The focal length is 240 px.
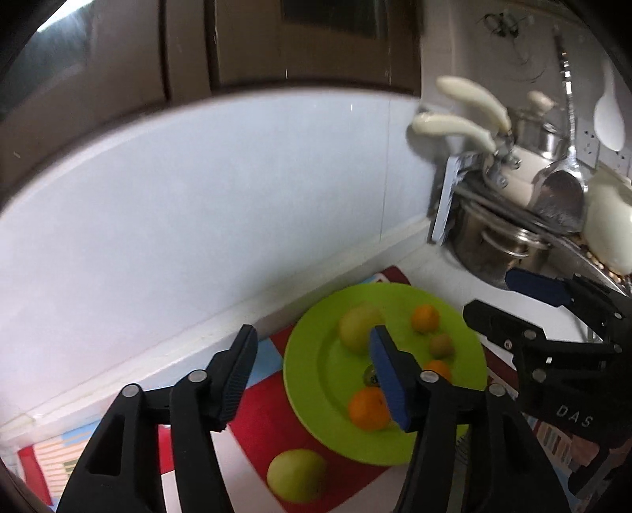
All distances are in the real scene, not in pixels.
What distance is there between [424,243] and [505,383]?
28.0 centimetres

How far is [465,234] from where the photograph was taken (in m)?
0.333

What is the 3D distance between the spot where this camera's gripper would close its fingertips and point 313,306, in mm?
152

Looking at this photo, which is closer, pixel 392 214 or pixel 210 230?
pixel 210 230

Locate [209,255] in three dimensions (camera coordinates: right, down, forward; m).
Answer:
(-0.088, -0.010, 0.194)

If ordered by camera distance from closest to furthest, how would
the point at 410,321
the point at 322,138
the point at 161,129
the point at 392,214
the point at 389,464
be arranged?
the point at 161,129, the point at 389,464, the point at 322,138, the point at 410,321, the point at 392,214

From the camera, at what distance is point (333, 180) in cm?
23.5

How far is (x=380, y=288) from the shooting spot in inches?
12.00

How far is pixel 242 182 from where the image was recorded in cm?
18.0

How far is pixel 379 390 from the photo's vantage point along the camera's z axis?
185mm

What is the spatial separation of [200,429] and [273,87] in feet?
0.911

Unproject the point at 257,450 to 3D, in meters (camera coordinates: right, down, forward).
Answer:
(-0.052, 0.171, 0.174)

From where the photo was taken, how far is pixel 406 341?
0.255 meters

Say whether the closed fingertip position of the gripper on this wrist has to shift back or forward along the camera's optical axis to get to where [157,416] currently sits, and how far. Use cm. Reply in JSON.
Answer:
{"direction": "back", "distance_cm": 6.9}

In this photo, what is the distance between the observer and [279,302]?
263 millimetres

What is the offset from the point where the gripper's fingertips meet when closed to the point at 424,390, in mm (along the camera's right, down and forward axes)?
(39, 8, -61)

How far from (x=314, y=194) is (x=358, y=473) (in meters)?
0.267

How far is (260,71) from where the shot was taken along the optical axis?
182mm

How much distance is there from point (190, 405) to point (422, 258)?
394 millimetres

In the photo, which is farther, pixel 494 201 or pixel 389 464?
pixel 494 201

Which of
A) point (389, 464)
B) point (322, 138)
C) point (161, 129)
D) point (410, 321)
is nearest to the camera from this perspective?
point (161, 129)

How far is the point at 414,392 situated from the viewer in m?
0.071

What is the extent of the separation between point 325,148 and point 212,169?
0.350 ft

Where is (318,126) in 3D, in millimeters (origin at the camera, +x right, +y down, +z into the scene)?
(4, -126, 190)

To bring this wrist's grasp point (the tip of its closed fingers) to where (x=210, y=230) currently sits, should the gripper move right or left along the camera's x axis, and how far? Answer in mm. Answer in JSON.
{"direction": "left", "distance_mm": 83}

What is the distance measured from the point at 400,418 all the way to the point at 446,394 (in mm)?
17

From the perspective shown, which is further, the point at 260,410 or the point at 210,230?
the point at 260,410
